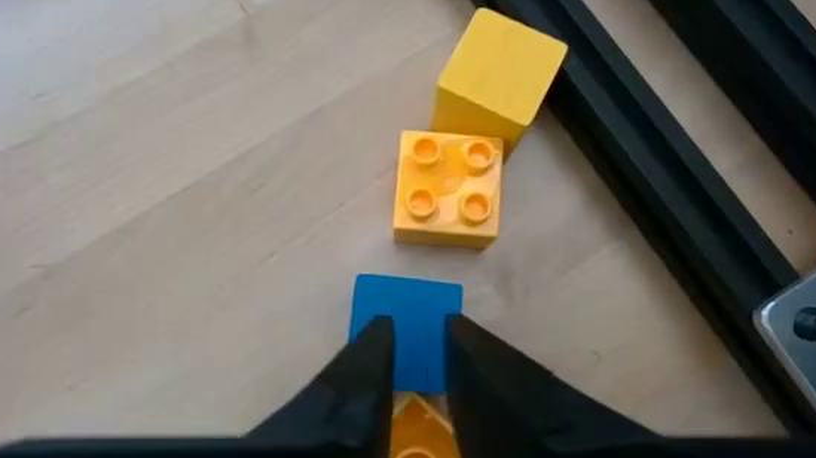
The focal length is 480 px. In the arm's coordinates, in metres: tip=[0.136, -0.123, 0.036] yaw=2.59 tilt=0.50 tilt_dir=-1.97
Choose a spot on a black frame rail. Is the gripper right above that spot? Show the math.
Black frame rail: pixel (678, 182)
Spot straight below the gripper: (428, 335)
Gap right in the picture ~ 0.079 m
Gap up in the picture ~ 0.046 m
Picture right, in the arm's axes = (cos(yaw), sin(yaw)) = (cos(2.59), sin(2.59)) = (-0.852, 0.524)
Picture up, in the arm's axes = (-sin(yaw), cos(yaw)) = (-0.524, -0.852)
Move = gap right * picture right + gap up * picture up = 0.079 * (-0.852, 0.524) + 0.046 * (-0.524, -0.852) = (-0.091, 0.002) m
Target = tip + move = (0.136, -0.123) + (-0.091, 0.002) = (0.045, -0.121) m
Length of the move = sqrt((-0.091)**2 + 0.002**2) = 0.091 m
Lined up (within 0.02 m)? 0.091 >= 0.02, so no
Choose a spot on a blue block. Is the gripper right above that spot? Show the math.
Blue block: pixel (406, 321)
Spot straight below the gripper: (428, 335)
Gap right in the picture ~ -0.005 m
Gap up in the picture ~ 0.003 m
Picture right, in the arm's axes = (cos(yaw), sin(yaw)) = (cos(2.59), sin(2.59)) = (-0.852, 0.524)
Picture up, in the arm's axes = (-sin(yaw), cos(yaw)) = (-0.524, -0.852)
Move = gap right * picture right + gap up * picture up = -0.005 * (-0.852, 0.524) + 0.003 * (-0.524, -0.852) = (0.003, -0.005) m
Target = tip + move = (0.136, -0.123) + (0.003, -0.005) = (0.139, -0.128) m
Length of the move = sqrt(0.003**2 + (-0.005)**2) = 0.006 m
Lined up (within 0.02 m)? 0.006 < 0.02, so yes
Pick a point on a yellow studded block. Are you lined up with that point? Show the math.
Yellow studded block: pixel (451, 188)
Spot straight below the gripper: (428, 335)
Gap right in the picture ~ 0.007 m
Gap up in the picture ~ 0.043 m
Picture right, in the arm's axes = (cos(yaw), sin(yaw)) = (cos(2.59), sin(2.59)) = (-0.852, 0.524)
Picture up, in the arm's axes = (-sin(yaw), cos(yaw)) = (-0.524, -0.852)
Move = gap right * picture right + gap up * picture up = 0.007 * (-0.852, 0.524) + 0.043 * (-0.524, -0.852) = (-0.028, -0.033) m
Target = tip + move = (0.136, -0.123) + (-0.028, -0.033) = (0.108, -0.156) m
Length of the move = sqrt((-0.028)**2 + (-0.033)**2) = 0.043 m
Lined up (within 0.02 m)? 0.043 >= 0.02, so no
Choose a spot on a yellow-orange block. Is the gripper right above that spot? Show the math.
Yellow-orange block: pixel (413, 451)
Spot straight below the gripper: (428, 335)
Gap right in the picture ~ -0.004 m
Gap up in the picture ~ -0.033 m
Picture right, in the arm's axes = (cos(yaw), sin(yaw)) = (cos(2.59), sin(2.59)) = (-0.852, 0.524)
Picture up, in the arm's axes = (-sin(yaw), cos(yaw)) = (-0.524, -0.852)
Move = gap right * picture right + gap up * picture up = -0.004 * (-0.852, 0.524) + (-0.033) * (-0.524, -0.852) = (0.021, 0.026) m
Target = tip + move = (0.136, -0.123) + (0.021, 0.026) = (0.157, -0.097) m
Length of the move = sqrt(0.021**2 + 0.026**2) = 0.033 m
Lined up (within 0.02 m)? 0.033 >= 0.02, so no
